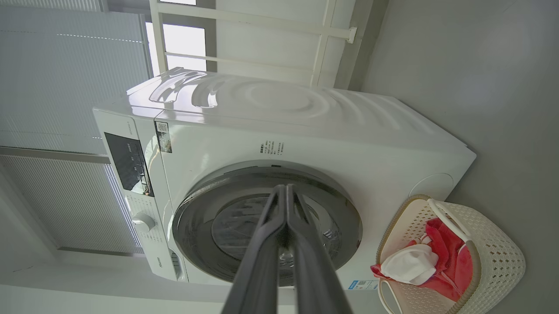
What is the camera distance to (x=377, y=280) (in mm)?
686

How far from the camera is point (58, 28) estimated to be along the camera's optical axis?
45.01 inches

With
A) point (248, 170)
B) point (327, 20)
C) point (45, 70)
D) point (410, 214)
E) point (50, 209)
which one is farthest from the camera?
point (50, 209)

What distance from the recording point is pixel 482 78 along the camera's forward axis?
18.68 inches

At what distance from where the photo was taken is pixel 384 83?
0.924m

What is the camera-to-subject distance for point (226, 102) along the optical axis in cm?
50.8

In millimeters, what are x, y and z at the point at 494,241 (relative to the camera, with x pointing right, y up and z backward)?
(363, -145, -338)

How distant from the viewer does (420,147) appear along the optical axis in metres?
0.432

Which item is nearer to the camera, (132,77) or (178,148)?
(178,148)

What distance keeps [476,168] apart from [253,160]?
0.504m

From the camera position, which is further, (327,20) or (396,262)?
(327,20)

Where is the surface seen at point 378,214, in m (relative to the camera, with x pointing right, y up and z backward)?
(0.249, -0.148, -0.525)

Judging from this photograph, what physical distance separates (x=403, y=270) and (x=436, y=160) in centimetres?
26.2

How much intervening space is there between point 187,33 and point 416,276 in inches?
51.91

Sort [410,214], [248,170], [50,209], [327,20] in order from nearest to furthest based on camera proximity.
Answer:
[248,170] → [410,214] → [327,20] → [50,209]

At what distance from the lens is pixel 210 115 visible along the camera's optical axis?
44.1 cm

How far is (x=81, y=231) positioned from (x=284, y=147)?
9.039 ft

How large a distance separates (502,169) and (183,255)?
0.756 m

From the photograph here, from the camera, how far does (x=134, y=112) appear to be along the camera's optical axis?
0.417m

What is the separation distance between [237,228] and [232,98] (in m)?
0.341

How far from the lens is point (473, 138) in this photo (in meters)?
0.484

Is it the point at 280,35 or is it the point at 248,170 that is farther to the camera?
the point at 280,35

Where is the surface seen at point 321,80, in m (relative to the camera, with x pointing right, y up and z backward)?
(0.248, 0.426, -1.220)
